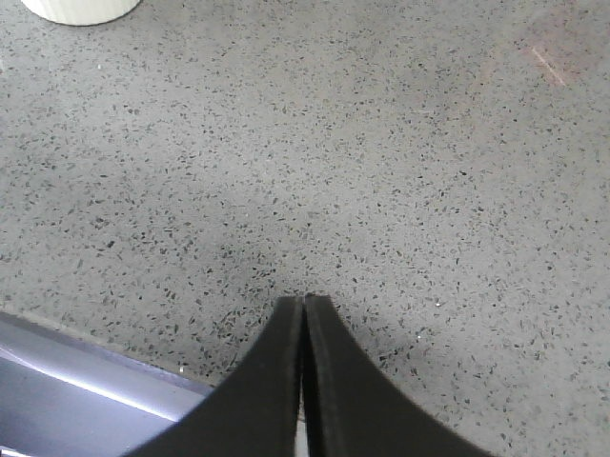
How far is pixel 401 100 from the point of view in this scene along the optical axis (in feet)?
0.952

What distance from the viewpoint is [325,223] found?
241 mm

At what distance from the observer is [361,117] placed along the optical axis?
0.279 meters

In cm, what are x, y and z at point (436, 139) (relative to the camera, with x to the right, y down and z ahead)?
(7.9, -4.6, 27.9)

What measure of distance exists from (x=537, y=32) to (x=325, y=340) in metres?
0.337

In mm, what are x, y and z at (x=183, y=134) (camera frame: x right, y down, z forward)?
(-65, -45, 256)

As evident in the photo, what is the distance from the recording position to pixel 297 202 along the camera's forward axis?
0.245m

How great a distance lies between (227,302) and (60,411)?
77mm

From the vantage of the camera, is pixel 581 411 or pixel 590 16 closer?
pixel 581 411

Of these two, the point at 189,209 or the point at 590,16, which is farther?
the point at 590,16

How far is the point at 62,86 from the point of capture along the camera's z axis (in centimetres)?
26.1

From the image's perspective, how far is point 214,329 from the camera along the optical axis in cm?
20.9

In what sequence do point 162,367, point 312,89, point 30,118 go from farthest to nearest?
point 312,89 > point 30,118 > point 162,367

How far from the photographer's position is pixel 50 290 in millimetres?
209

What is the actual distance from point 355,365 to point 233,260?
150mm

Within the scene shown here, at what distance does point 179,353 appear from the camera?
0.203 meters

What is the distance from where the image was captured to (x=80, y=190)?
23.3 centimetres

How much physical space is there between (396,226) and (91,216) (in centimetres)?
15.1

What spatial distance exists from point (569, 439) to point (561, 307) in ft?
0.201

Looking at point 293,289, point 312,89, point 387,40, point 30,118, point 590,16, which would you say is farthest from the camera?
point 590,16

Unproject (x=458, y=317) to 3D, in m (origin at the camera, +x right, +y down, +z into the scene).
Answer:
(0.075, 0.048, 0.225)

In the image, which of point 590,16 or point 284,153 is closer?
point 284,153

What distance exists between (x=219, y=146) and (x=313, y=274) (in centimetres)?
8.8
